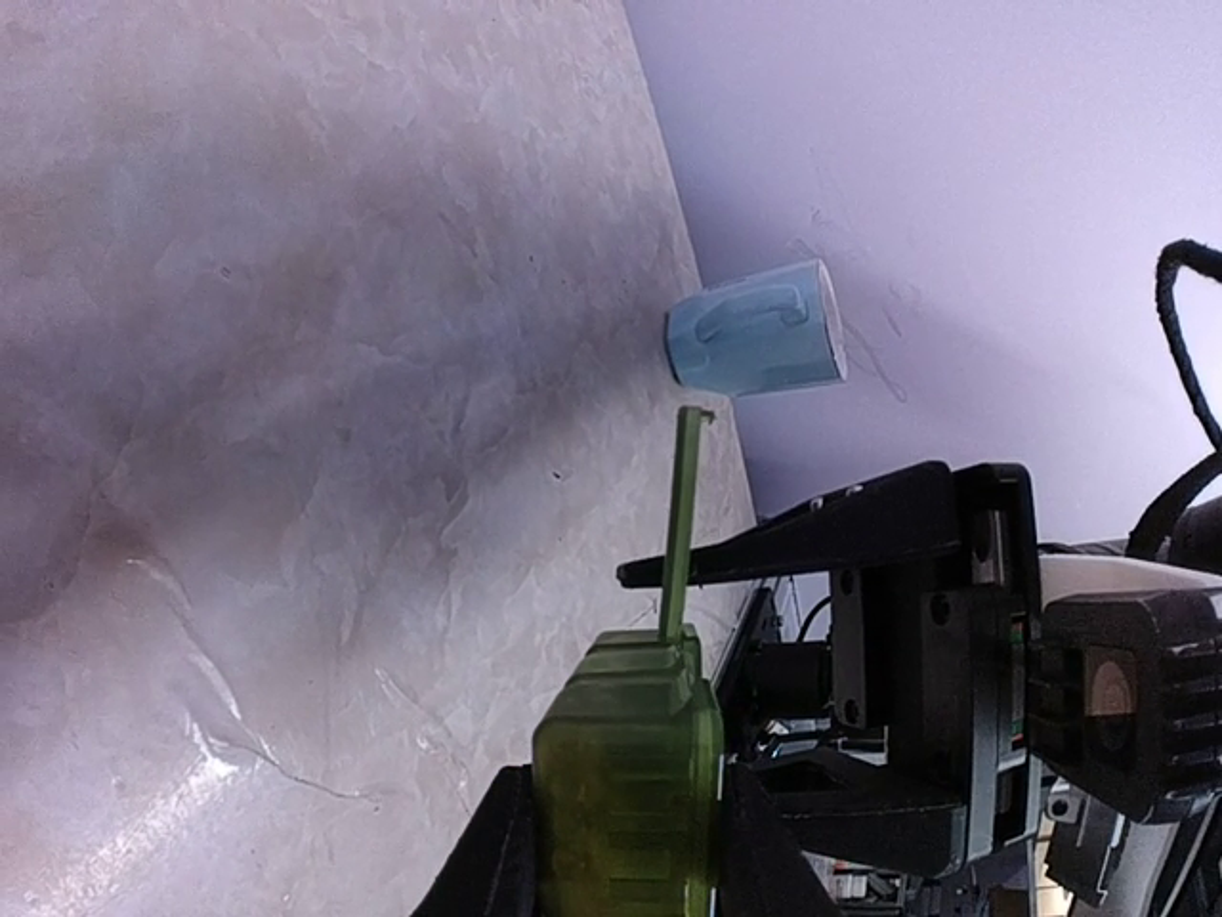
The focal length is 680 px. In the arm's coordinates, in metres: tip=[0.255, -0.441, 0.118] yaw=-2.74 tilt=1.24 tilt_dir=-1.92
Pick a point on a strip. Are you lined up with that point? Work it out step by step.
Strip: pixel (625, 774)
Going straight down, the gripper lands at: (227, 729)
Offset right in the picture ~ -0.019 m (measured parallel to the ground, though from here the point appears right of the landing spot)
Offset up in the picture ~ 0.006 m (measured parallel to the ground, though from here the point appears below the landing spot)
Picture right, in the arm's axes = (cos(yaw), sin(yaw)) = (cos(-2.74), sin(-2.74)) = (-0.920, -0.391)
Picture up, in the arm's axes = (-sin(yaw), cos(yaw)) = (0.391, -0.920)
Move = offset right * picture right + offset up * picture up = -0.019 * (-0.920, -0.391) + 0.006 * (0.391, -0.920) = (0.020, 0.002) m
New position = tip + move = (0.255, -0.441) + (0.020, 0.002) = (0.275, -0.439) m
Distance to move = sqrt(0.020**2 + 0.002**2) = 0.02010 m
Lined up (within 0.02 m)? 0.02010 >= 0.02, so no
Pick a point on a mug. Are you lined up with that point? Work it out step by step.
Mug: pixel (755, 329)
Going straight down, the gripper lands at: (227, 729)
Offset right in the picture ~ 0.270 m
Offset up in the picture ~ 0.217 m
Picture right, in the arm's axes = (cos(yaw), sin(yaw)) = (cos(-2.74), sin(-2.74)) = (-0.920, -0.391)
Picture up, in the arm's axes = (-sin(yaw), cos(yaw)) = (0.391, -0.920)
Move = offset right * picture right + offset up * picture up = 0.270 * (-0.920, -0.391) + 0.217 * (0.391, -0.920) = (-0.164, -0.305) m
New position = tip + move = (0.255, -0.441) + (-0.164, -0.305) = (0.091, -0.746) m
Distance to move = sqrt((-0.164)**2 + (-0.305)**2) = 0.346 m
Lined up (within 0.02 m)? 0.346 >= 0.02, so no
